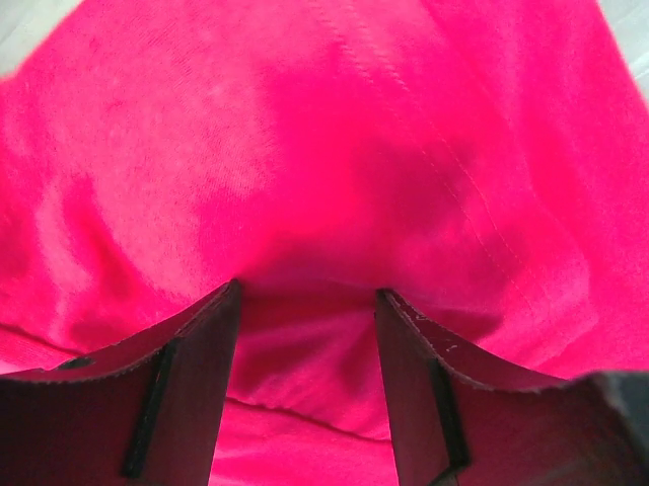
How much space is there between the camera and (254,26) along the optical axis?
123mm

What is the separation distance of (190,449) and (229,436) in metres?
0.07

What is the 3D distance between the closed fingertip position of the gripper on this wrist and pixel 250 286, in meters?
0.02

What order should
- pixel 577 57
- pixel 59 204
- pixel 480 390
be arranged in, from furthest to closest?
pixel 59 204, pixel 577 57, pixel 480 390

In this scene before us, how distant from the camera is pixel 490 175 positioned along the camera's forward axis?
0.14 m

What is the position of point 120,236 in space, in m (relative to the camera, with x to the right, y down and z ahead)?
(-0.076, -0.003, 0.148)

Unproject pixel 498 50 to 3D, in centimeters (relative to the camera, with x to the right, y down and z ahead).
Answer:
(5.4, -6.0, 12.1)

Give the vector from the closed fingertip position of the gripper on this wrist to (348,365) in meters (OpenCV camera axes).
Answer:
(0.016, 0.031, 0.011)

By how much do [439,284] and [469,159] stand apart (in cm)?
4.5

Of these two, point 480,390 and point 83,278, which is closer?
point 480,390

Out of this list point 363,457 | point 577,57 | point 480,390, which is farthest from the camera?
point 363,457

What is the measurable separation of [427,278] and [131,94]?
122 mm

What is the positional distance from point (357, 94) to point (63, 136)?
103mm

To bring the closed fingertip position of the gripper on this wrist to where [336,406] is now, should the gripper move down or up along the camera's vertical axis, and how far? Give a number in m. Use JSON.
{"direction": "down", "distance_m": 0.049}

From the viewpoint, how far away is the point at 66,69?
131 mm

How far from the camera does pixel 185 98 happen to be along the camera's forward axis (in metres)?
0.13

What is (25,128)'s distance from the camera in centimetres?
13.5

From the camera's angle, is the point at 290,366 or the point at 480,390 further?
the point at 290,366

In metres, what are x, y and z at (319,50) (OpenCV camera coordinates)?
(-0.001, -0.061, 0.123)

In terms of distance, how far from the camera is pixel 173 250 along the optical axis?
14.9 cm

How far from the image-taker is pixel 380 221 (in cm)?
14.1

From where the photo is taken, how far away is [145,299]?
0.507ft

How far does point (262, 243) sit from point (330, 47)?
0.227 feet

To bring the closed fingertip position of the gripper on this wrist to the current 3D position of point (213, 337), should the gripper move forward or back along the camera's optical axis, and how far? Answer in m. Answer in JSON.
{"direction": "back", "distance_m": 0.035}

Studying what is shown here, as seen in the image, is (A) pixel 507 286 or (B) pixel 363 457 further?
(B) pixel 363 457

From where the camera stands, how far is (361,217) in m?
0.14

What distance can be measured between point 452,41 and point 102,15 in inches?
4.32
